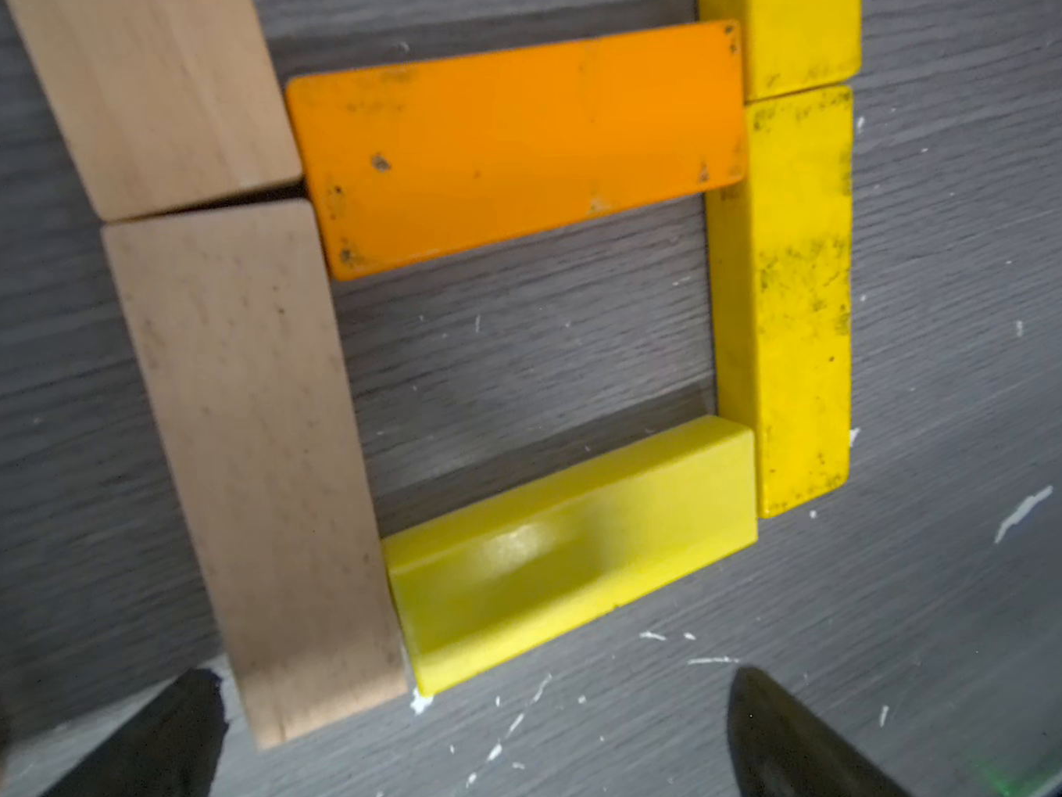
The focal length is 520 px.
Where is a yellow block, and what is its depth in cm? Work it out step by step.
Pixel: (517, 568)
Edges: (552, 475), (605, 612)
Apparent span = √((605 − 552)² + (612 − 475)²) = 147 px
Physical span ≈ 3.1 cm
Distance from the camera = focal length × physical span / apparent span = 520 × 3.1 / 147 = 11.0 cm
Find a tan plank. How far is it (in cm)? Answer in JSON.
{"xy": [220, 278], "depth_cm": 7.8}
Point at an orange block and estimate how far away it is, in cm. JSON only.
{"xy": [455, 154], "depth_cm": 8.8}
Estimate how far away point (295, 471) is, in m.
0.088
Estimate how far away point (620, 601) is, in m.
0.119
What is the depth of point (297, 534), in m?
0.091
